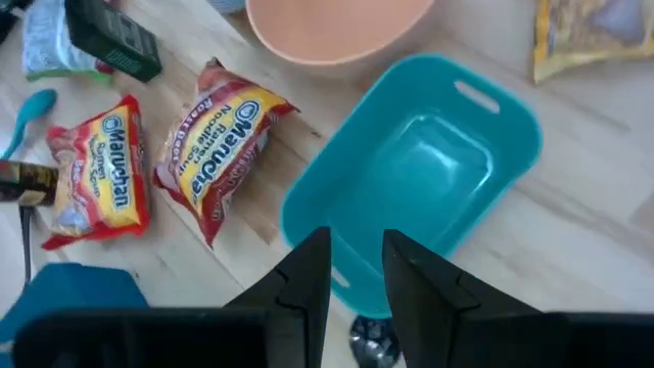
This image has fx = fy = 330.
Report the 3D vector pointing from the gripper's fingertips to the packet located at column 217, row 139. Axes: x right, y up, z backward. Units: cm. [-9.8, 5.5, -15.2]
